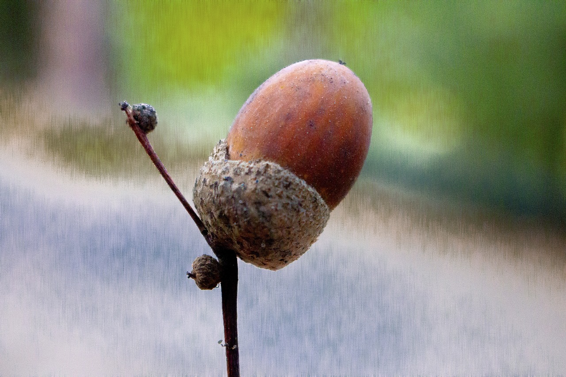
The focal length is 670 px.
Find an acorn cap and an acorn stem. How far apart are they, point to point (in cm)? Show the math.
Acorn cap: at (258, 209), depth ≈ 7.8 cm
Acorn stem: at (163, 169), depth ≈ 8.4 cm
Difference across the image ≈ 1.3 cm
Depth difference = 8.4 − 7.8 = 0.6 cm
Distance = √(difference across the image² + depth difference²) = √(1.3² + 0.6²) = 1.4 cm
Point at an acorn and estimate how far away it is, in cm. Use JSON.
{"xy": [285, 163], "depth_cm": 7.9}
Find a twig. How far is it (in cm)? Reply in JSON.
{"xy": [217, 251], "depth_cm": 8.5}
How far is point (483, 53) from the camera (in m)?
0.11
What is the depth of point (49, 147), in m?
0.11
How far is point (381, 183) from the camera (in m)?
0.11
